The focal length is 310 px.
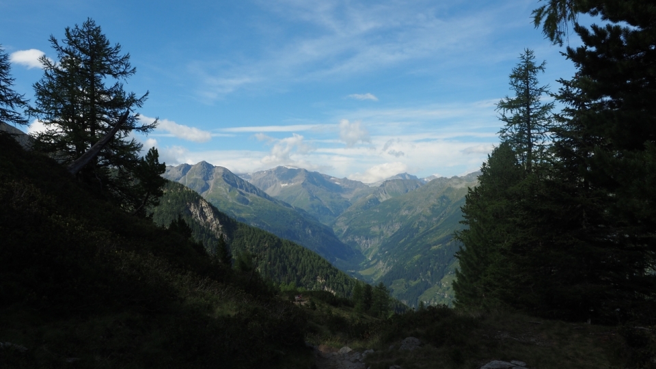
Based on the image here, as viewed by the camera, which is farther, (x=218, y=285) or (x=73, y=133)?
(x=73, y=133)

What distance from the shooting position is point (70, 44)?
2112cm

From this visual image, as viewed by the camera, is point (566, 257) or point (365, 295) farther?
point (365, 295)

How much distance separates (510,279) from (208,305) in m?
18.0

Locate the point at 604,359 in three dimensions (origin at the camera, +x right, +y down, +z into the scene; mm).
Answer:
(8690, 5489, 9781)

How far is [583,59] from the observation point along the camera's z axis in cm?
1020

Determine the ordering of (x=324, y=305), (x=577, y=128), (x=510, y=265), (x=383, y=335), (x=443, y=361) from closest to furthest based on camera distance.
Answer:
(x=443, y=361) < (x=383, y=335) < (x=577, y=128) < (x=510, y=265) < (x=324, y=305)

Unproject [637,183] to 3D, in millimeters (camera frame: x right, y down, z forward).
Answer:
(7206, -24, 7250)

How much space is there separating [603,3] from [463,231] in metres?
32.3

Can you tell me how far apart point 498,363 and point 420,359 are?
8.07 feet

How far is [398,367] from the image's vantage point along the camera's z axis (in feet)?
34.1

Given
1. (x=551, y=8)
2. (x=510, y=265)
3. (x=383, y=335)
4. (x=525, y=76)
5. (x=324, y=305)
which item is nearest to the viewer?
(x=551, y=8)

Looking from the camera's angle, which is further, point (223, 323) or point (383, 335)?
point (383, 335)

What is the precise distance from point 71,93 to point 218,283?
54.6 ft

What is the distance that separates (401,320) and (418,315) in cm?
90

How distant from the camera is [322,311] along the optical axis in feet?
117

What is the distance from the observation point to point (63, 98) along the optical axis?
2053cm

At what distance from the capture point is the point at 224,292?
48.5ft

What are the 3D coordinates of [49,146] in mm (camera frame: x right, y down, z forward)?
(-18922, -2577, 21141)

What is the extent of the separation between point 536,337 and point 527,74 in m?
22.2

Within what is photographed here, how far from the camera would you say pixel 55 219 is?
39.7 ft

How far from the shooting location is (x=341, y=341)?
1741 centimetres

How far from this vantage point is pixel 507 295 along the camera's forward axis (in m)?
18.1
